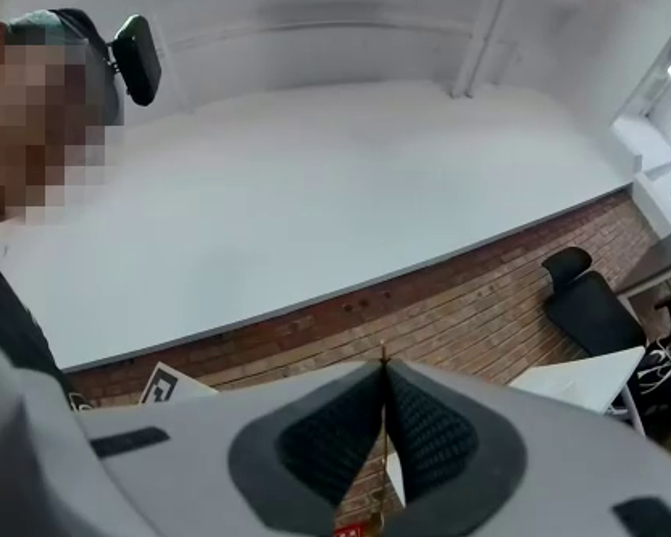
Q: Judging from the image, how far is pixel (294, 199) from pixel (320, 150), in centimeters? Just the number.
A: 39.6
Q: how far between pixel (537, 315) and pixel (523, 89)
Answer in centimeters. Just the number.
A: 284.4
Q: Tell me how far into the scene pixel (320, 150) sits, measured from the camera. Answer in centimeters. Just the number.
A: 136.7
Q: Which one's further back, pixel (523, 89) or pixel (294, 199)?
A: pixel (523, 89)
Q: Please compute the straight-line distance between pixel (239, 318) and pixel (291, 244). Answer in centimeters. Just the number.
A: 38.5
